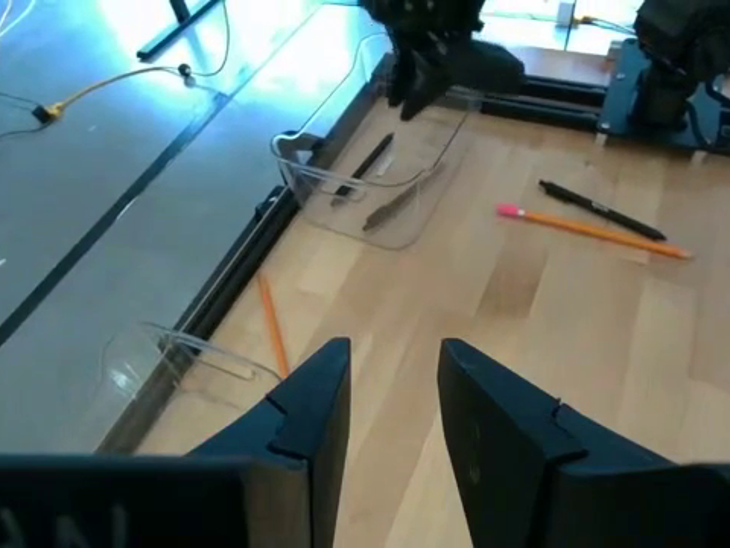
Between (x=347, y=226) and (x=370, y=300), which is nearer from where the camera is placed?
(x=370, y=300)

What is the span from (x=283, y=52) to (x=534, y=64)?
6.791 feet

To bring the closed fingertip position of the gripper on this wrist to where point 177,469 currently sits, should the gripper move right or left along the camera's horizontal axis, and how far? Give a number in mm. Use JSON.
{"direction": "left", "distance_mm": 21}

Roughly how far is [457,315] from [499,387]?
42.3 centimetres

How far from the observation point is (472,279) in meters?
0.520

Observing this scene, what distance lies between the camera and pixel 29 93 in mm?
2495

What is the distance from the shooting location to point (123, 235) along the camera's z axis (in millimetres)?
1817

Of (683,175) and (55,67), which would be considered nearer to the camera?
(683,175)

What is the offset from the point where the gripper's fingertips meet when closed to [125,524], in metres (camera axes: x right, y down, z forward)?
(-0.025, -0.001, -0.074)

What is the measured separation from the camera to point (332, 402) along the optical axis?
0.246 ft

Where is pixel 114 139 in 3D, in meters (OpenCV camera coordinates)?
(-1.136, -0.610, 2.200)

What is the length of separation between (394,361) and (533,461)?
0.414 meters

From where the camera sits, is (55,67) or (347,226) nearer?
(347,226)

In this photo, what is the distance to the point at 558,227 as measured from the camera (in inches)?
21.64

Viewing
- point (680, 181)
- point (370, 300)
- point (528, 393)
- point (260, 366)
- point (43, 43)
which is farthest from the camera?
point (43, 43)

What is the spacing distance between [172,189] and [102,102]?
861 mm

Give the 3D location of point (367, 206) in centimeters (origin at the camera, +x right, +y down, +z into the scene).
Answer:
(0.2, -8.2, 59.8)

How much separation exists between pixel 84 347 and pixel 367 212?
52.31 inches

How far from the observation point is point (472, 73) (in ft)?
1.279

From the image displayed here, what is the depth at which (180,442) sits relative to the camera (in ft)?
1.459

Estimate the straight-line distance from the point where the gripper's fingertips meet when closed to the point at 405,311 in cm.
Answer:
39.7

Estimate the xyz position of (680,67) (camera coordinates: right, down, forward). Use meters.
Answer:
(0.340, -0.222, 0.537)

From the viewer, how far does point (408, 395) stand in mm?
451

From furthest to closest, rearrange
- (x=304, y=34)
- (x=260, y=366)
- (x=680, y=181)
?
(x=304, y=34) → (x=680, y=181) → (x=260, y=366)

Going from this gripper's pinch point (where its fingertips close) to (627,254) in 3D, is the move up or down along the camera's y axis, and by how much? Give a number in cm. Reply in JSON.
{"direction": "up", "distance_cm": 4.0}

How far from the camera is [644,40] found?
0.545 metres

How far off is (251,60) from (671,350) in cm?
251.2
